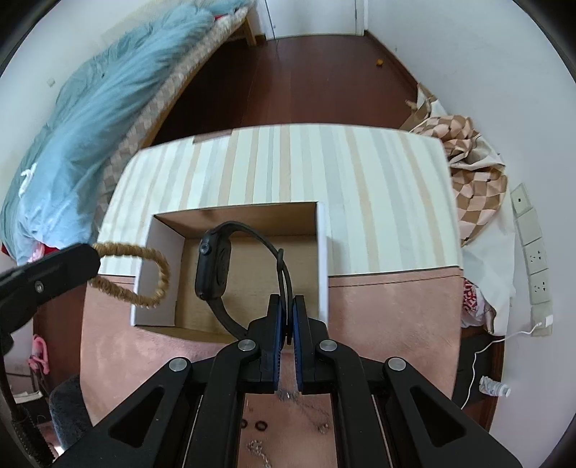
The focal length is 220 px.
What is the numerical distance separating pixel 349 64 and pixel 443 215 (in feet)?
4.885

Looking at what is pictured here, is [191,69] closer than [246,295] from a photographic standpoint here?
No

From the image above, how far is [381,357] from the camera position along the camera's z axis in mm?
191

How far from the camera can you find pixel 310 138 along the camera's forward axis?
0.971 feet

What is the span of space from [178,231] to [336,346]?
22.7cm

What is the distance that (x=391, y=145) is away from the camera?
274 mm

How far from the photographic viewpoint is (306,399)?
0.616ft

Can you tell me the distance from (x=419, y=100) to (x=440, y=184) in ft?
2.125

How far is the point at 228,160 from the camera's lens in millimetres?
304

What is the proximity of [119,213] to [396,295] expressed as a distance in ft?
1.452

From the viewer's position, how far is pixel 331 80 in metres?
1.027

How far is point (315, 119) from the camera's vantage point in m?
0.918

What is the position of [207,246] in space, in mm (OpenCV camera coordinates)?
(-40, 1, 108)

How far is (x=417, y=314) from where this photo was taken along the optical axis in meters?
0.199

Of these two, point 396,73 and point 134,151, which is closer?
point 134,151

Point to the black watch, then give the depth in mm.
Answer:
(214, 266), 110 mm

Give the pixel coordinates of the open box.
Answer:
(322, 252)

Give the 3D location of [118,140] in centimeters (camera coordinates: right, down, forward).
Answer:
(-40.8, -25.5, 38.1)
